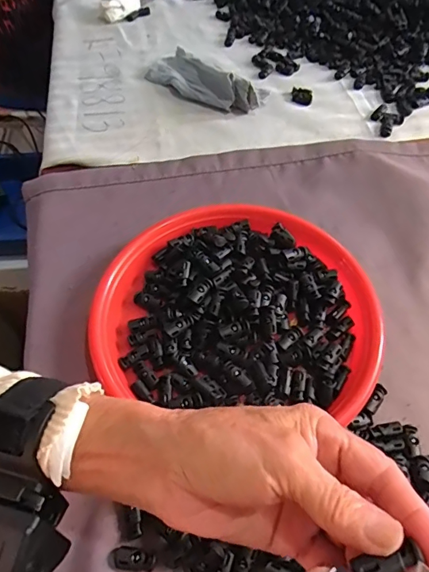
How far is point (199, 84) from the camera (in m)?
0.587
